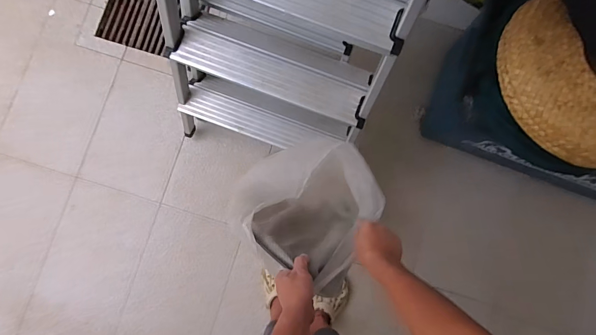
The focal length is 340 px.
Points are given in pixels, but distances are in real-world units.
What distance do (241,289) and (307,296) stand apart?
0.718 m

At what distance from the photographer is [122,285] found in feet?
3.718

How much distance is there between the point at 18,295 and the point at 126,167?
0.519 meters

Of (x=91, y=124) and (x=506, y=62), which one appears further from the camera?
(x=91, y=124)

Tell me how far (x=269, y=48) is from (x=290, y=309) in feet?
2.039

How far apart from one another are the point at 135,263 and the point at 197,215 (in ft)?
0.834

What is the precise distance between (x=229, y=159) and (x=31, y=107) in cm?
68.7

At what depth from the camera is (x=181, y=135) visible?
1180mm

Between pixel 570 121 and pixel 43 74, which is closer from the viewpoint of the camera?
pixel 570 121

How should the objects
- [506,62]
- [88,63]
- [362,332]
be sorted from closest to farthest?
[506,62]
[362,332]
[88,63]

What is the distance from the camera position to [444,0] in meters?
1.105

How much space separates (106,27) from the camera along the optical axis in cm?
122.8

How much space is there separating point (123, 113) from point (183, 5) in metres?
0.596

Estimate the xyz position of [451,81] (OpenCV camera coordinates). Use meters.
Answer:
(0.509, -0.284, 1.136)

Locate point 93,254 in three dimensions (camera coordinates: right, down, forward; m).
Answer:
(-0.666, 0.283, 1.121)

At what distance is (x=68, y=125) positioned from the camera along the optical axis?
1169 mm

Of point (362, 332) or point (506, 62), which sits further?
point (362, 332)

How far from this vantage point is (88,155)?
3.829 feet

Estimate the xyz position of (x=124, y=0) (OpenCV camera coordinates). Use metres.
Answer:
(-0.624, -0.602, 1.234)

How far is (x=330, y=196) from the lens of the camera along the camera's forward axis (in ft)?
2.782

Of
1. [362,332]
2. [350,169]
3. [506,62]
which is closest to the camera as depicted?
[350,169]

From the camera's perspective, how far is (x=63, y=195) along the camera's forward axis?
1.135m

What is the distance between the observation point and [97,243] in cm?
112.3
